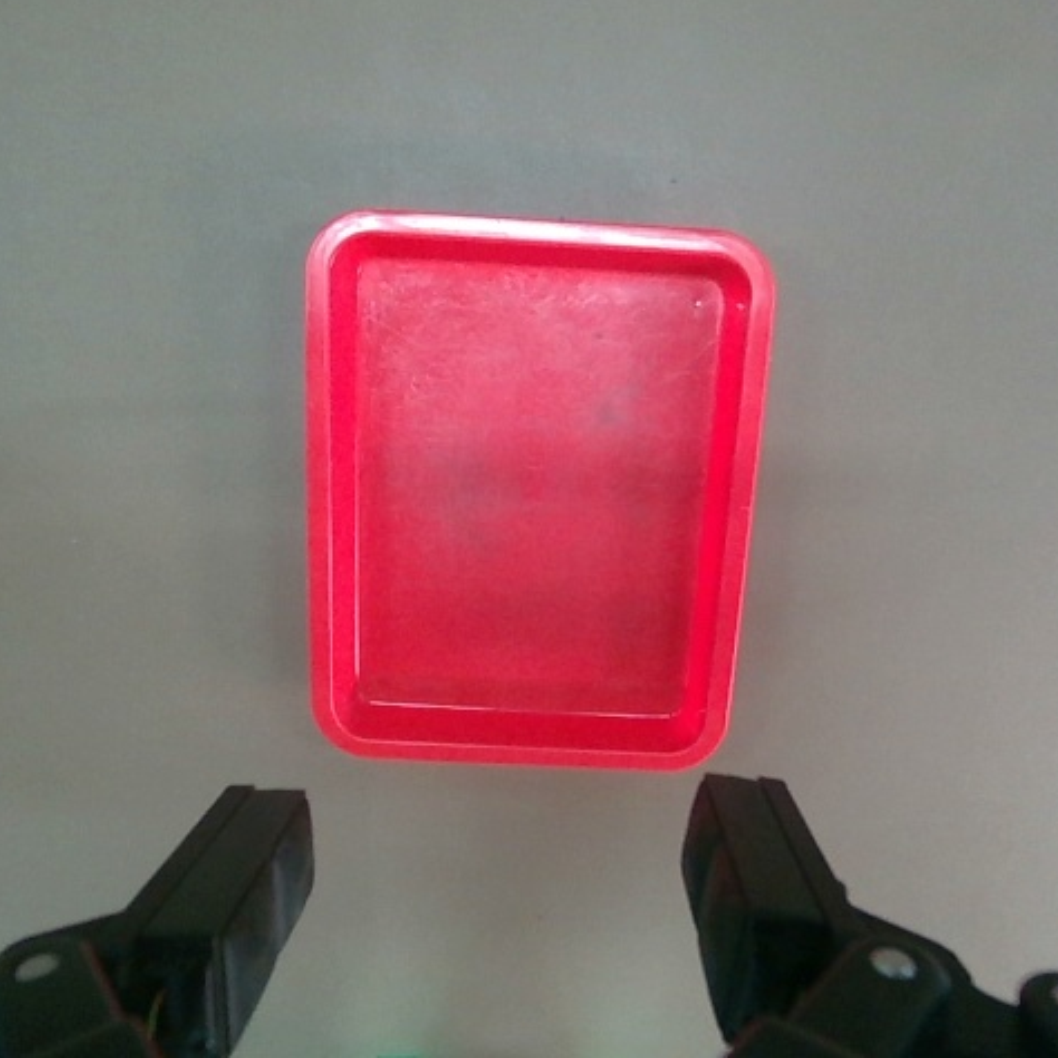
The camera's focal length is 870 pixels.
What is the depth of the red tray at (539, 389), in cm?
53.4
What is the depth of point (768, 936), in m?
0.144
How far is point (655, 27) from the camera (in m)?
0.482
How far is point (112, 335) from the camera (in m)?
0.520
